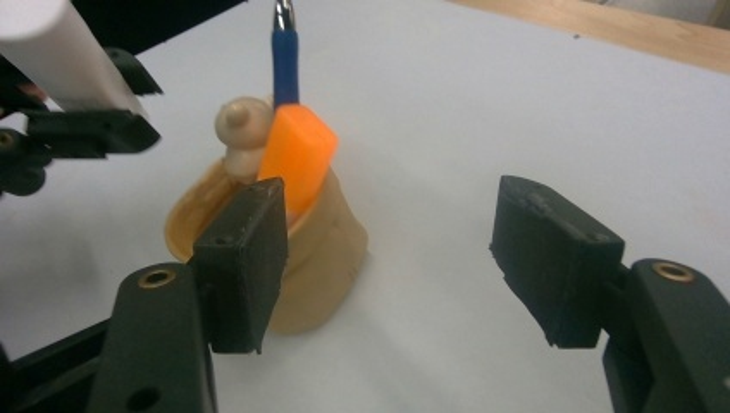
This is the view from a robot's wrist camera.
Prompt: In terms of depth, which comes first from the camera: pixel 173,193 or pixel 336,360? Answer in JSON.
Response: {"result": "pixel 336,360"}

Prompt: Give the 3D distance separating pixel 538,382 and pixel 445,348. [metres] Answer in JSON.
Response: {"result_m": 0.043}

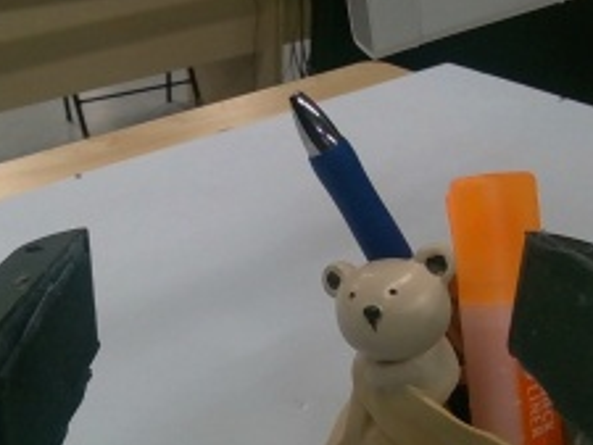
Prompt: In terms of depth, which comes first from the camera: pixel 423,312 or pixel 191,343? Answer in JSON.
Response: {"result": "pixel 423,312"}

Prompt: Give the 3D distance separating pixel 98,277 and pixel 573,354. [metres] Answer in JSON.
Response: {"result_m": 0.265}

